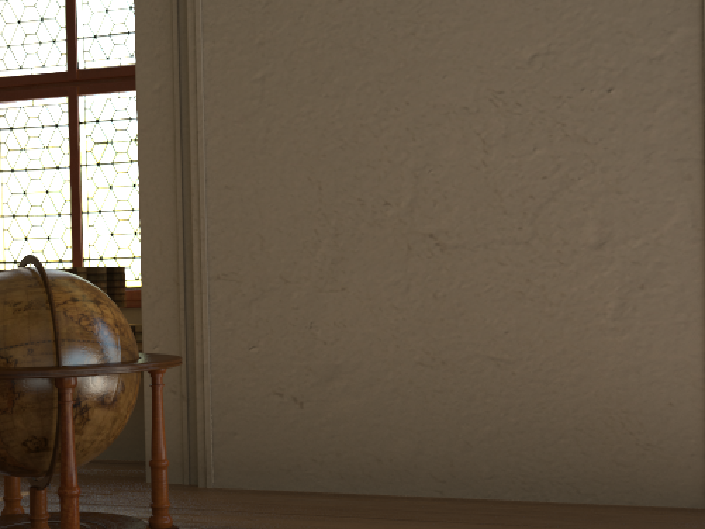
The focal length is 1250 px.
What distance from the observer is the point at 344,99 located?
761 cm

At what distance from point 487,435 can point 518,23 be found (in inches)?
93.9

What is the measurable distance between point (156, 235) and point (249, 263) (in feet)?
2.36

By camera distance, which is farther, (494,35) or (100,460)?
(100,460)

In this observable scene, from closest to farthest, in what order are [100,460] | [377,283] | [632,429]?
[632,429] < [377,283] < [100,460]

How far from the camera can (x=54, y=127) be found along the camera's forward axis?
9358 mm

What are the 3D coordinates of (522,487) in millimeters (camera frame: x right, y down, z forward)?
(987, 1297, 7257)

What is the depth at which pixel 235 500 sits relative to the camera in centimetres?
740

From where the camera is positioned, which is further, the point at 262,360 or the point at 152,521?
the point at 262,360

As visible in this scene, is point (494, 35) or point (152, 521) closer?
point (152, 521)

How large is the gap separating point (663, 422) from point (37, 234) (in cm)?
489

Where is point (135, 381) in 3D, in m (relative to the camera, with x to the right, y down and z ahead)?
(-0.92, 0.50, 5.26)

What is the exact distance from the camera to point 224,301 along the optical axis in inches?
309

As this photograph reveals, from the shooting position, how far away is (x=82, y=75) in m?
9.21

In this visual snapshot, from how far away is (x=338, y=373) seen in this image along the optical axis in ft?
25.0

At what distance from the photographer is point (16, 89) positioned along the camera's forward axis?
30.9 feet

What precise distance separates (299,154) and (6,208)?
2942 mm

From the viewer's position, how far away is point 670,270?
7018 millimetres

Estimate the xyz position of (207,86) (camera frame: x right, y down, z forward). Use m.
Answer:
(-0.92, -1.12, 7.89)

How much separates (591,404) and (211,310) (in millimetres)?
2419

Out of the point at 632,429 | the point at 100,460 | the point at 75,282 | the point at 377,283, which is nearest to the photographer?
the point at 75,282

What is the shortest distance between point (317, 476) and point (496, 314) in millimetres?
1497

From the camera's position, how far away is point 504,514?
6.85 meters
